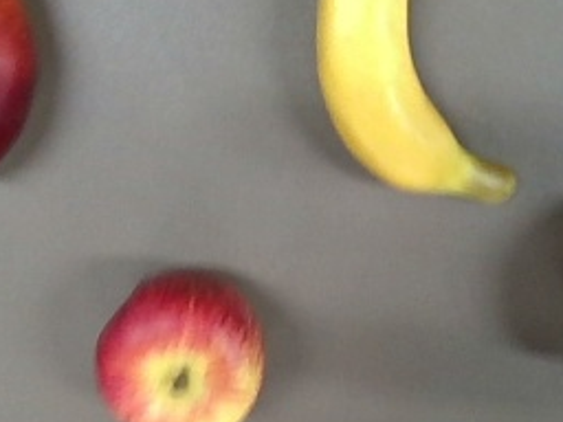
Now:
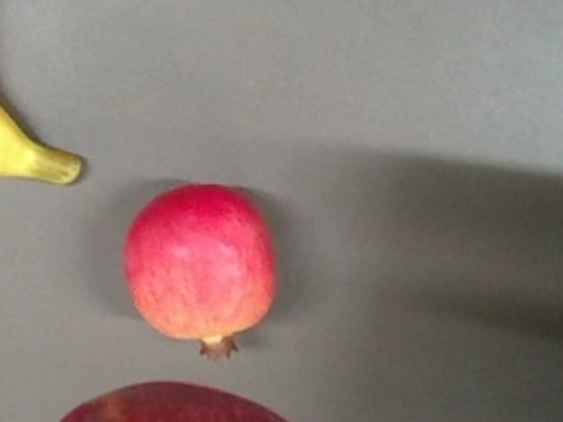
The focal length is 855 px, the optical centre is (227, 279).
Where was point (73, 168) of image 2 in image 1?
[510, 184]
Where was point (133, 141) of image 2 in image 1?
out of view
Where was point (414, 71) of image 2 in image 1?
out of view
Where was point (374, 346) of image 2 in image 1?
out of view
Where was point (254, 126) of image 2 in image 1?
out of view
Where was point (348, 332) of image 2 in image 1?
out of view
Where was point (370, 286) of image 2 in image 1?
out of view
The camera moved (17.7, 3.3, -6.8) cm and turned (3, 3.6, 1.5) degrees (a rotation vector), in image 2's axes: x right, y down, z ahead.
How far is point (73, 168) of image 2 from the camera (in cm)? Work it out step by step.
Match in image 1: (510, 184)
Lens distortion: small
With the camera's turn undone = (510, 184) rotated by (-3, -3.6, -1.5) degrees = (448, 224)
Disparity in x = 448 - 73 = 375 px
Pixels from centre = 448 - 227 = 221 px
Depth = (focal length · move right - pixels from centre · move ahead) / disparity = (855 · 17.7 - 221 · (-6.8)) / 375 = (15133.5 - (-1502.8)) / 375 = 16636.3 / 375 = 44.4 cm
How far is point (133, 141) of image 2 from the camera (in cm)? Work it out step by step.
Match in image 1: out of view, so can't triangulate
Depth by eye ≈ 45.2 cm
